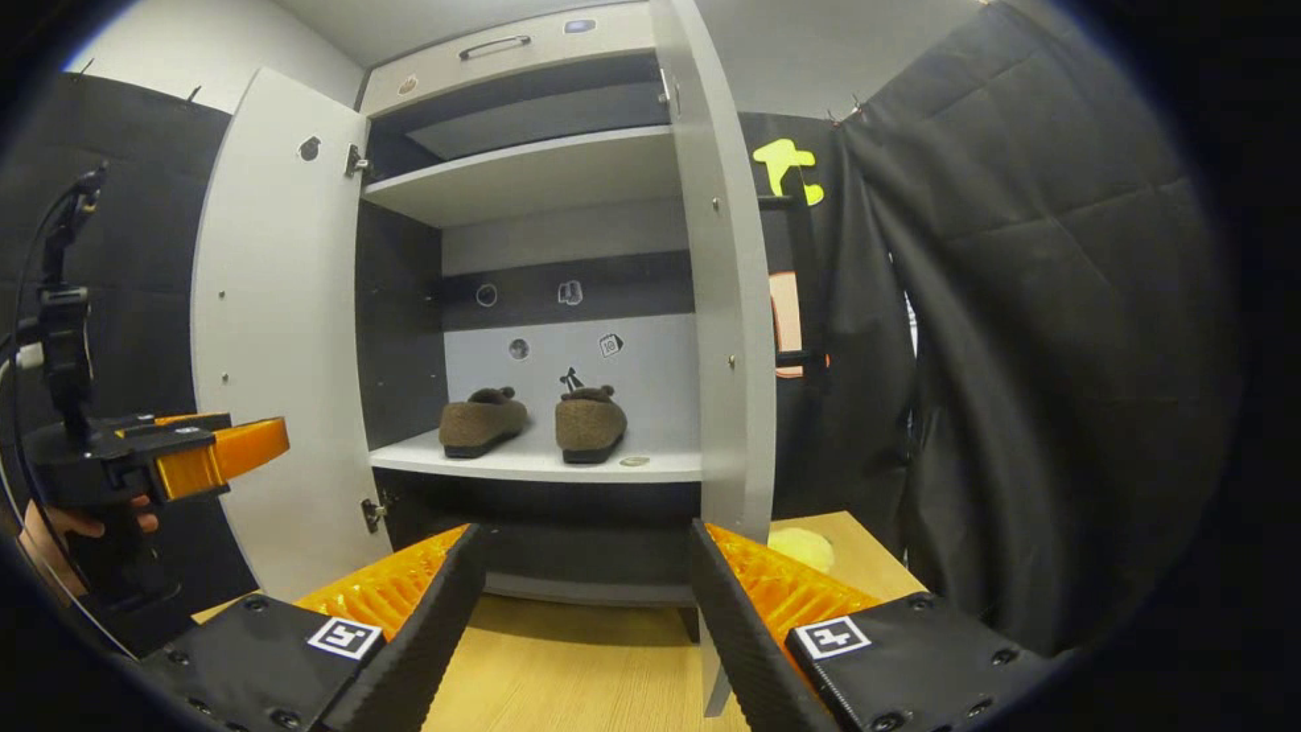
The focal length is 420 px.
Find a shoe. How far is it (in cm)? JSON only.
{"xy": [589, 418], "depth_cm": 49.2}
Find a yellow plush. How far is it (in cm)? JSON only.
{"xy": [801, 543], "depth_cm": 58.0}
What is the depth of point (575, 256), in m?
0.773
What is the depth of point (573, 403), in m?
0.500
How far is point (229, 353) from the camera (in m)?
0.303
